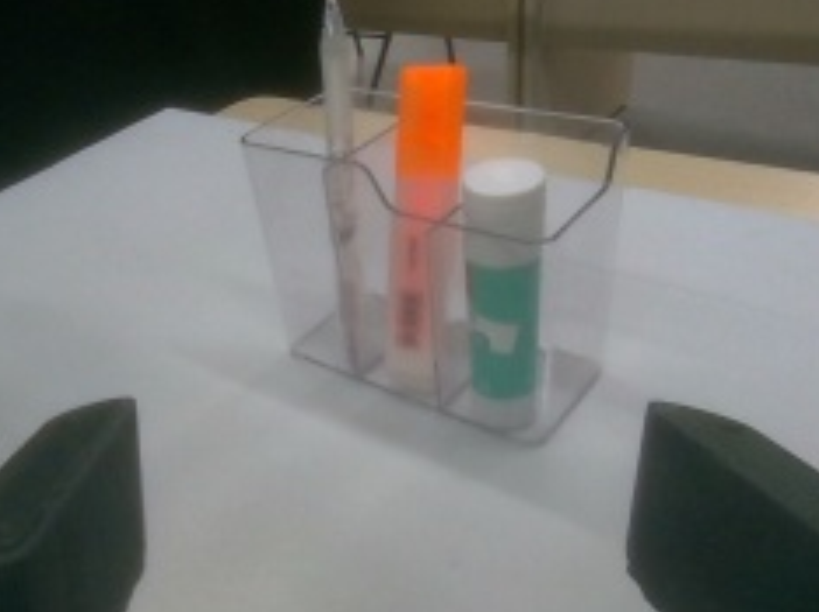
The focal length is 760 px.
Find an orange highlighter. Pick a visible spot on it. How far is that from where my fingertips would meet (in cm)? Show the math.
Where the fingertips would meet: at (377, 439), depth ≈ 11.2 cm
Orange highlighter: at (435, 85), depth ≈ 27.0 cm
Forward = object depth − fingertip depth = 27.0 − 11.2 = 15.8 cm
Right of the fingertips ≈ 3.3 cm
Down from the fingertips ≈ -11.7 cm
Straight-line distance = √(forward² + right² + down²) = √(15.8² + 3.3² + (-11.7)²) = 19.9 cm
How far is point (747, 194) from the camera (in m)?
0.442
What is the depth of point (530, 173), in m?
0.276
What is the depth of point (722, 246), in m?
0.366
